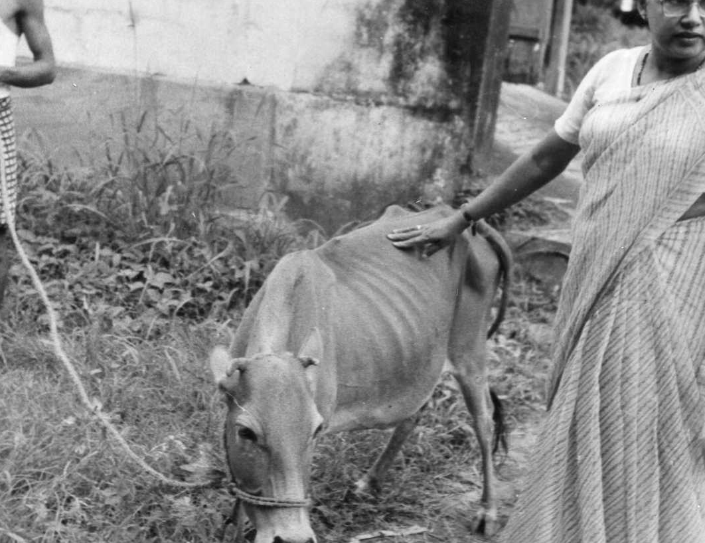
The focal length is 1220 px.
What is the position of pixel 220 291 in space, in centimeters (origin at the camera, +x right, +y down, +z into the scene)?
(-61, 9, 555)

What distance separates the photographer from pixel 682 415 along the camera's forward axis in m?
3.42

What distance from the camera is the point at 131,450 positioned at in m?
4.03

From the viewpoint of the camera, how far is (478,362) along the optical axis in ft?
14.7

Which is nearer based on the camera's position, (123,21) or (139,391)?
(139,391)

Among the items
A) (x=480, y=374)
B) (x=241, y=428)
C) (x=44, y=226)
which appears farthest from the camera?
(x=44, y=226)

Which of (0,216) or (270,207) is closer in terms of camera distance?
(0,216)

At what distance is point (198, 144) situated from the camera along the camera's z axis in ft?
20.8

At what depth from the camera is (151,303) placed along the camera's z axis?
539 cm

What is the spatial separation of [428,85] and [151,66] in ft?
4.83

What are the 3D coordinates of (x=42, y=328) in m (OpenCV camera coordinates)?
(-1.32, 0.24, 5.12)

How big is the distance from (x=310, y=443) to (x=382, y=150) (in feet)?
11.2

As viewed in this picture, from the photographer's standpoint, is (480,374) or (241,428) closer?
(241,428)

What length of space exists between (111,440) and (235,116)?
105 inches

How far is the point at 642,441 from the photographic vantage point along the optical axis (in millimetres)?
3423

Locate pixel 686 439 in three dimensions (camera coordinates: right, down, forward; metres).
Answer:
(0.94, 0.47, 3.43)

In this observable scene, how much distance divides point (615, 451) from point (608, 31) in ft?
57.7

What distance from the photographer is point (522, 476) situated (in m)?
4.88

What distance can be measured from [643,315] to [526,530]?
770mm

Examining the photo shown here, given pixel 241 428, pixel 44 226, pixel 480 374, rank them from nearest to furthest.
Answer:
pixel 241 428 → pixel 480 374 → pixel 44 226

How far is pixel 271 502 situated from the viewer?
10.3ft

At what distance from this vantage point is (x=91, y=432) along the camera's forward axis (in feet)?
13.5

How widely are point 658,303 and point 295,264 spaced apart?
1.10m
